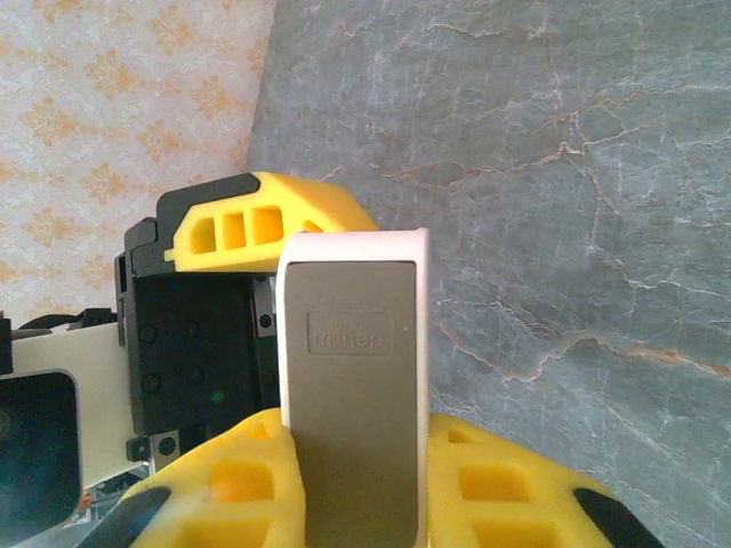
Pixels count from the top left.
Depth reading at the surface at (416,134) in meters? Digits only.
0.32
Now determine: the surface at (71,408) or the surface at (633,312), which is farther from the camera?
surface at (633,312)
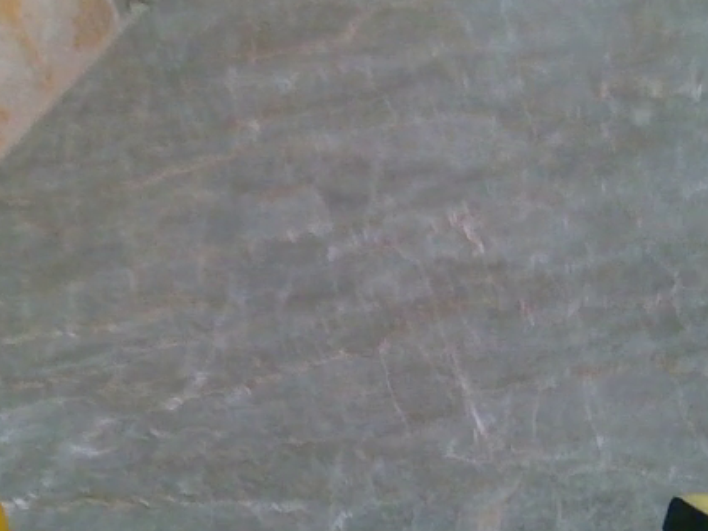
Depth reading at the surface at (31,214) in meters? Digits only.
0.27
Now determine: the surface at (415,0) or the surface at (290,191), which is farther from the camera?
surface at (415,0)
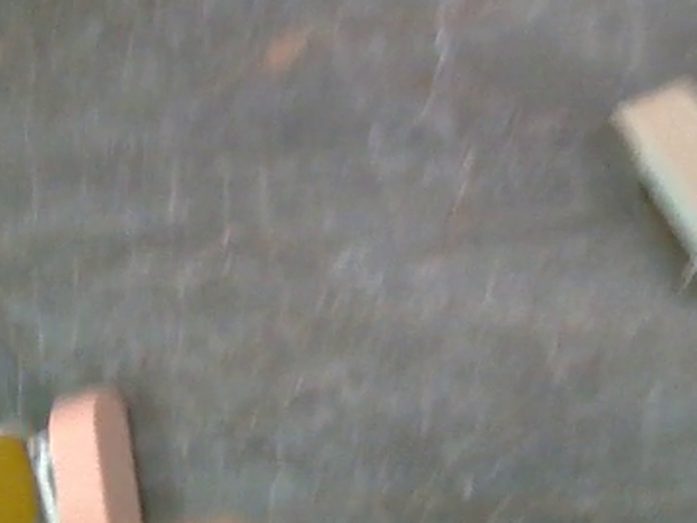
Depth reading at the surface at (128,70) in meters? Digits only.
0.30
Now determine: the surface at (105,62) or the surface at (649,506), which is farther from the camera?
surface at (105,62)
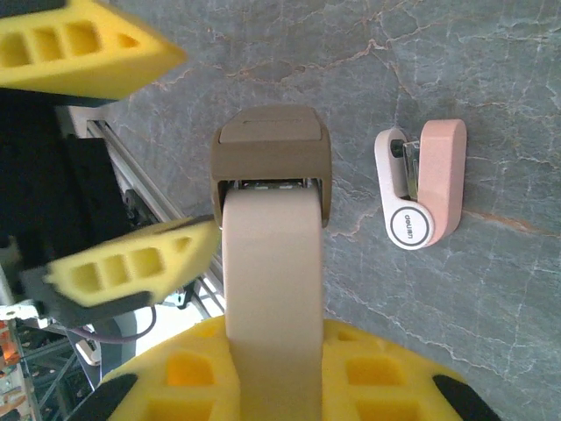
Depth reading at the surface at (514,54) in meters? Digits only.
0.16
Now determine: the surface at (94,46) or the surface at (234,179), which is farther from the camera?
surface at (94,46)
